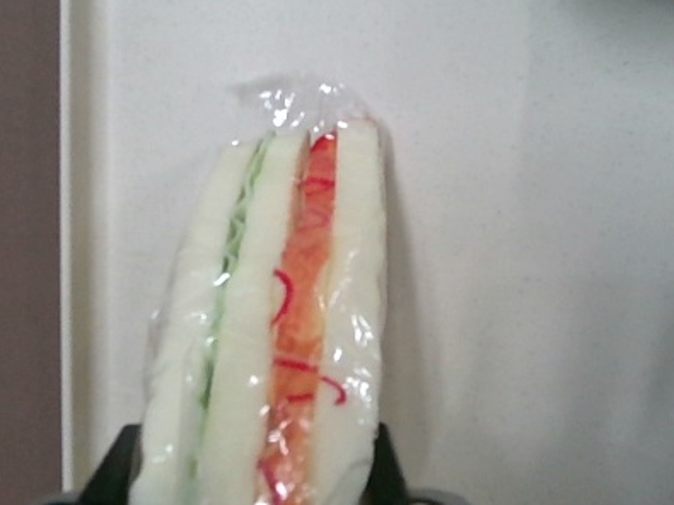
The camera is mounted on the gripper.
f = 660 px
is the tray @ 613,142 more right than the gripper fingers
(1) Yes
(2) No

1

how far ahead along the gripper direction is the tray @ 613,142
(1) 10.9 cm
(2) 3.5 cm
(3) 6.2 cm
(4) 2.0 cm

2

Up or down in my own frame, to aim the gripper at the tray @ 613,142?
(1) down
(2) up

2

